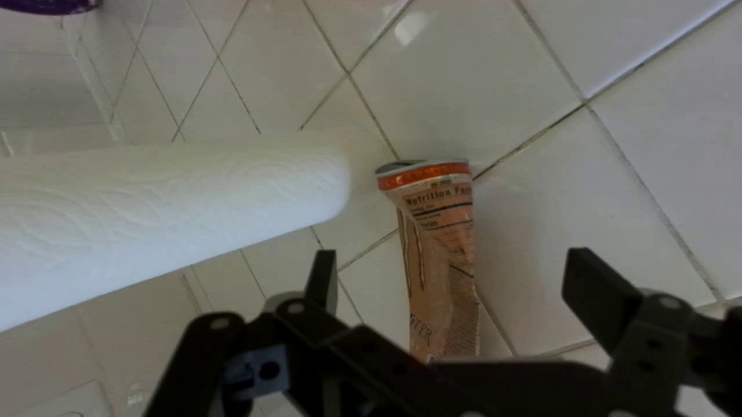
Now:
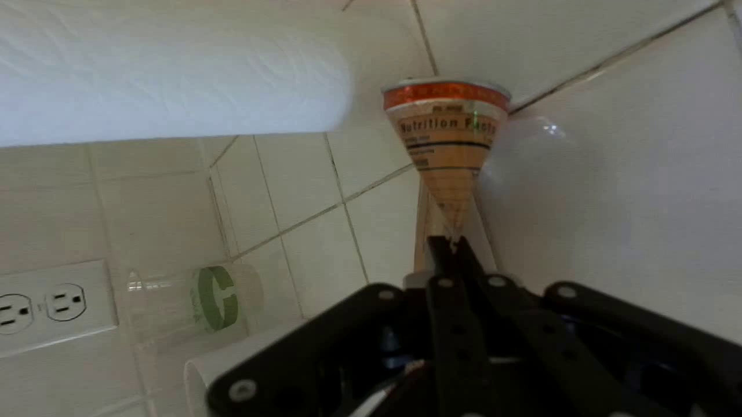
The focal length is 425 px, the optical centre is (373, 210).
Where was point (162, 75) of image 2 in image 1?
[221, 213]
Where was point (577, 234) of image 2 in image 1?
[533, 262]
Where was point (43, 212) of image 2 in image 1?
[28, 347]
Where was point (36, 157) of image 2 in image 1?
hidden
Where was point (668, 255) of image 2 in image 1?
hidden
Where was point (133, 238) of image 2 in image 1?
[122, 351]
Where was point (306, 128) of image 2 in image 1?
[311, 223]
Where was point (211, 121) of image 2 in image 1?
[251, 236]
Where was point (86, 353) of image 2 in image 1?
out of view
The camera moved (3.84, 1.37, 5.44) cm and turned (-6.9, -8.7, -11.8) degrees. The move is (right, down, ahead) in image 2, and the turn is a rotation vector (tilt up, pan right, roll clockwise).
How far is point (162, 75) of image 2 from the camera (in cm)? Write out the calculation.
Same point in image 1: (221, 213)
Lens distortion: small
Corrected for the turn = (221, 213) rotated by (6.9, 8.7, 11.8) degrees = (297, 139)
Disparity in x = 297 - 162 = 135 px
Pixels from centre = 297 - 373 = -76 px
Depth = (focal length · move right - pixels from centre · move ahead) / disparity = (425 · 3.84 - (-76) · 5.44) / 135 = (1632 - (-413.44)) / 135 = 2045.44 / 135 = 15.2 cm
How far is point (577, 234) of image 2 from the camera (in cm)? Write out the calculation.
Same point in image 1: (533, 262)
Lens distortion: small
Corrected for the turn = (533, 262) rotated by (6.9, 8.7, 11.8) degrees = (599, 253)
Disparity in x = 599 - 577 = 22 px
Pixels from centre = 599 - 373 = 226 px
Depth = (focal length · move right - pixels from centre · move ahead) / disparity = (425 · 3.84 - 226 · 5.44) / 22 = (1632 - 1229.44) / 22 = 402.56 / 22 = 18.3 cm
